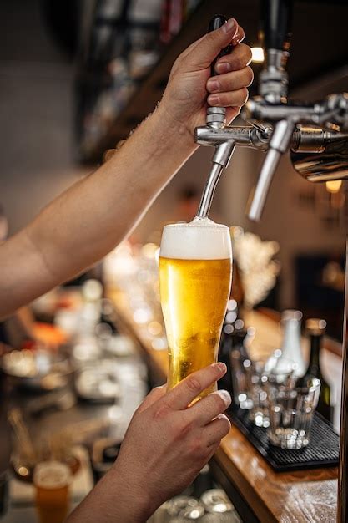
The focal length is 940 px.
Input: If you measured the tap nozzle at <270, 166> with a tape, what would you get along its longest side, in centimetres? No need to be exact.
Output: 12 cm
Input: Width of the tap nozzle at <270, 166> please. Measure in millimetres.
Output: 16 mm
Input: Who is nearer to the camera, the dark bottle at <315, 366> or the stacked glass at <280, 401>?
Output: the stacked glass
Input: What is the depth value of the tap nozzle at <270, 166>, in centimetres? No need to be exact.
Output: 107 cm
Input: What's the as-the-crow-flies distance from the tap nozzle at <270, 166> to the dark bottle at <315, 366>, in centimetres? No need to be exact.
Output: 93 cm
